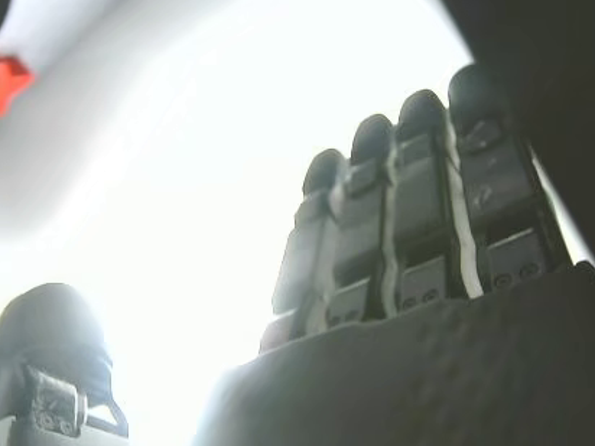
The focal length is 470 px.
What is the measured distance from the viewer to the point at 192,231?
1.237 ft

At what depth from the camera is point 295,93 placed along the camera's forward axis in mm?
352

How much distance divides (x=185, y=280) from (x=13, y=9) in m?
0.211

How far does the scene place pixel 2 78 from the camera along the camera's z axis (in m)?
0.289

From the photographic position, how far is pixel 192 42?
1.126ft

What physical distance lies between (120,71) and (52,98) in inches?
2.13

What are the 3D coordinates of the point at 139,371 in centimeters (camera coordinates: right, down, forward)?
(-13.5, 12.7, 40.8)

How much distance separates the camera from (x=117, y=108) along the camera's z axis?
0.355 metres

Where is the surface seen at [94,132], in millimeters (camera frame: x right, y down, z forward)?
(-148, -66, 360)

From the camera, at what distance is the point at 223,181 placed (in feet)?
1.206

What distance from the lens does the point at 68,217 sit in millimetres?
377

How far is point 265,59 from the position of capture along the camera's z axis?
1.137ft

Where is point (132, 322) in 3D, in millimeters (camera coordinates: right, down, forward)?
(-136, 83, 397)

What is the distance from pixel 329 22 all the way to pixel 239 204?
0.482 feet

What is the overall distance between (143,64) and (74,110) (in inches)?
2.43

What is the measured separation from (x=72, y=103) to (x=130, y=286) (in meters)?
0.144

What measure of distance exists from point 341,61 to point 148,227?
7.58 inches

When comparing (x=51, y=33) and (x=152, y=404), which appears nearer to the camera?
(x=51, y=33)

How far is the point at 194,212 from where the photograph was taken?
0.373 meters
